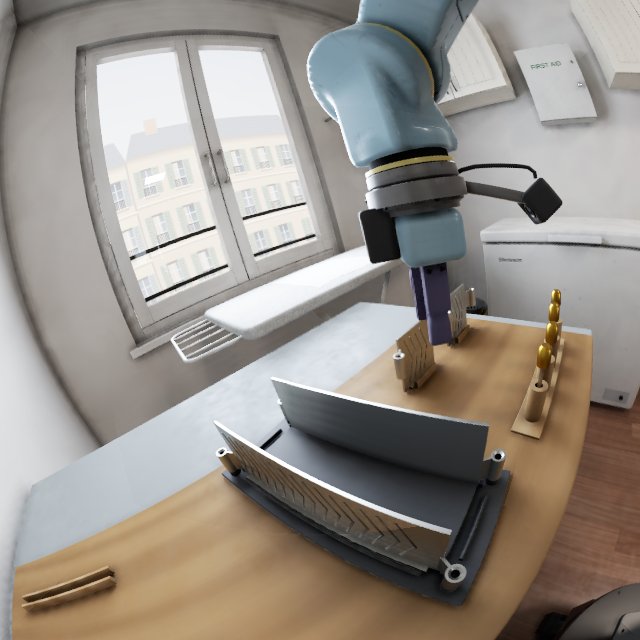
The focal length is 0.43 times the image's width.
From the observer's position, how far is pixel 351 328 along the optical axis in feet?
1.751

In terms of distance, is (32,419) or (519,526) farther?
(32,419)

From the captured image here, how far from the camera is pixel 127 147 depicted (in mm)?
2615

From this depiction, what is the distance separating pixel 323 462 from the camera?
22.2 cm

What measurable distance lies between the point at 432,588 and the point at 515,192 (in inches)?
10.07

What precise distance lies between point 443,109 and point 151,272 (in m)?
3.707

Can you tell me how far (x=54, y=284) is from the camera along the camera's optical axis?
574mm

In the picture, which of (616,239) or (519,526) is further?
(616,239)

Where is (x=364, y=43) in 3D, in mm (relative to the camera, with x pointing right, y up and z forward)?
(24, 152, 93)

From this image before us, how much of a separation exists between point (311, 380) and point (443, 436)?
260 millimetres

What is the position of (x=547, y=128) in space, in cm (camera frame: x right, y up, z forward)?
(132.6, 111.6, 90.6)

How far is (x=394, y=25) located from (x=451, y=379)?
33.4 cm

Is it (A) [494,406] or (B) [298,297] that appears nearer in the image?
(A) [494,406]

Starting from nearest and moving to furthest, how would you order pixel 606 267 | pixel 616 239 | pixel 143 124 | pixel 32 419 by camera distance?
pixel 32 419 → pixel 616 239 → pixel 606 267 → pixel 143 124

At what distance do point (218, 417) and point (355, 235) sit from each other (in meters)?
1.166

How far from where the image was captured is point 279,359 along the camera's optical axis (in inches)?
19.37

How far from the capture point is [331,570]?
0.131m

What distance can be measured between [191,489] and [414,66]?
0.389m

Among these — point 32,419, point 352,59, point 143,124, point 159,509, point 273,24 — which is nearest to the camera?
point 352,59

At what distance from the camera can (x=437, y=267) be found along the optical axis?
168 mm

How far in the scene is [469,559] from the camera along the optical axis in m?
0.106

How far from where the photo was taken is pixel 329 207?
1.241 meters

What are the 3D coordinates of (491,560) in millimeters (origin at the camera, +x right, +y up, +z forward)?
(109, -153, 100)
